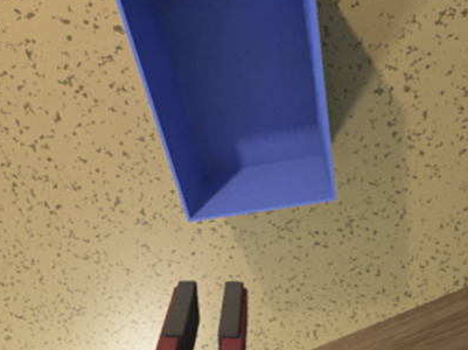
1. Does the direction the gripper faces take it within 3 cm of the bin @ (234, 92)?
Yes
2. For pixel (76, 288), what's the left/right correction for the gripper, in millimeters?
Left by 203 mm
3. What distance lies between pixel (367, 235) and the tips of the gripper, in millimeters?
Approx. 328 mm
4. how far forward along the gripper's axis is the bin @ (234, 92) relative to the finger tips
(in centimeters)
Approx. 26.0 cm
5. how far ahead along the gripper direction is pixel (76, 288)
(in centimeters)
Approx. 26.5 cm
